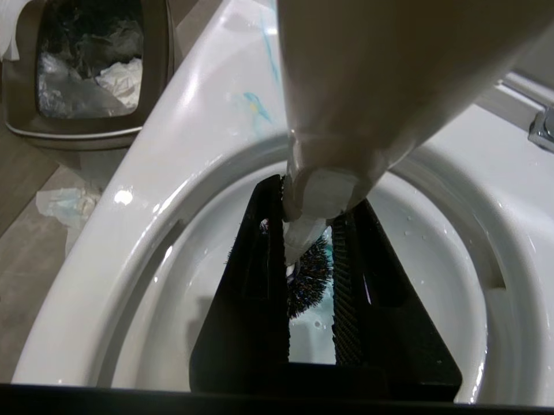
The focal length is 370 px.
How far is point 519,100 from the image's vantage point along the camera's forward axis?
26.8cm

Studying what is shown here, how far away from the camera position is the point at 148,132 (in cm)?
26.9

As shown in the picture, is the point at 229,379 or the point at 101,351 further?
the point at 101,351

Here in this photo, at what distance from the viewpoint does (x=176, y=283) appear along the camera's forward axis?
0.33 metres

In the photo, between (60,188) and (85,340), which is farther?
(60,188)

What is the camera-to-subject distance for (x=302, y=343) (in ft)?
1.33

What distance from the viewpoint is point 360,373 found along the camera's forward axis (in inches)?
2.66

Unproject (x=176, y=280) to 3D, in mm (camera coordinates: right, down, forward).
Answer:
(-89, 64, 327)

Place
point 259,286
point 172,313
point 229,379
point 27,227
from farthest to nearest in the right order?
point 27,227 → point 172,313 → point 259,286 → point 229,379

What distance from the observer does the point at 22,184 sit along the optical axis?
2.075ft

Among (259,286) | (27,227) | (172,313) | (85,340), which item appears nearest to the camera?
(259,286)

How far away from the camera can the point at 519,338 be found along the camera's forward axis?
27.7cm

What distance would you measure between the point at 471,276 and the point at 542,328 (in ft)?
0.26

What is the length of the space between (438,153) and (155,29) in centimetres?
34.8

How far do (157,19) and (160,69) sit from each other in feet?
0.22

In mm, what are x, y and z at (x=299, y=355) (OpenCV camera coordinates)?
(24, 158, 399)

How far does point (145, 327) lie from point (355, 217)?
25.1 cm

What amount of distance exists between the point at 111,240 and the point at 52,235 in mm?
507

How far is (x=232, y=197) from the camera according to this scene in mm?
333

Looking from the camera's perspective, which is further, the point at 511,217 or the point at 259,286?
the point at 511,217

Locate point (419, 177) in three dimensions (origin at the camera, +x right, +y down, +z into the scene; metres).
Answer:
(0.122, -0.026, 0.322)

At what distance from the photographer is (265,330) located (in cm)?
7.7

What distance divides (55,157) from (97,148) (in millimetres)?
86
